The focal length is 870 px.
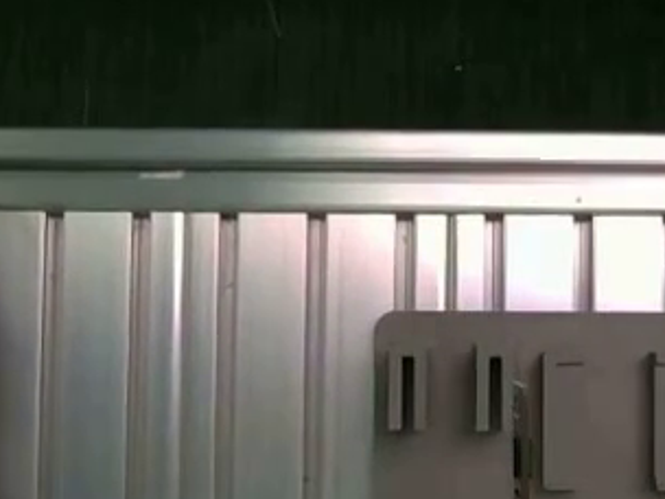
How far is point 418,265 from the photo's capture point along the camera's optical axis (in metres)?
0.386

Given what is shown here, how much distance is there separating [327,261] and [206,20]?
0.991 metres

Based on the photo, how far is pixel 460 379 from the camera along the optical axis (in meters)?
0.371

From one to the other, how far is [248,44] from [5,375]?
951 millimetres

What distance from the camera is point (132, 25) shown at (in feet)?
4.361

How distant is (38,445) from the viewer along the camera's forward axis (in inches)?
15.89

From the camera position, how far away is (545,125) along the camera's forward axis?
3.946 feet

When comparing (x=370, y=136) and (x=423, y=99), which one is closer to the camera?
(x=370, y=136)

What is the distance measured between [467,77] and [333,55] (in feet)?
0.634

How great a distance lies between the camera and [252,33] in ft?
4.250

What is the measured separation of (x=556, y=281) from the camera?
374 mm

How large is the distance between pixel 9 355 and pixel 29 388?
0.018 meters

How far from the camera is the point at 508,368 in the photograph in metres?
0.359

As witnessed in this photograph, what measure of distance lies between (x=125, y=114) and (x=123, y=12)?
15.3 cm

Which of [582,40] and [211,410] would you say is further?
[582,40]

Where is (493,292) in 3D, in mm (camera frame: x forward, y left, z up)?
(380, -72, -19)

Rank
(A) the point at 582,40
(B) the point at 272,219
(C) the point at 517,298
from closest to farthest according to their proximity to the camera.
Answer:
(C) the point at 517,298 → (B) the point at 272,219 → (A) the point at 582,40

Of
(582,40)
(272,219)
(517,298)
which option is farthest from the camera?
(582,40)

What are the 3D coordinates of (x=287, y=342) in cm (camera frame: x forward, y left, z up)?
(39.1, 1.9, -4.2)

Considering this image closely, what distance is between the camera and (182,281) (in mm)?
404

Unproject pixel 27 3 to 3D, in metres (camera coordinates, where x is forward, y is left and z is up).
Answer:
(1.360, 0.436, 0.355)

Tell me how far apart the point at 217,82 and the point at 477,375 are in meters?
1.001

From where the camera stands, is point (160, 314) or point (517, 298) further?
point (160, 314)
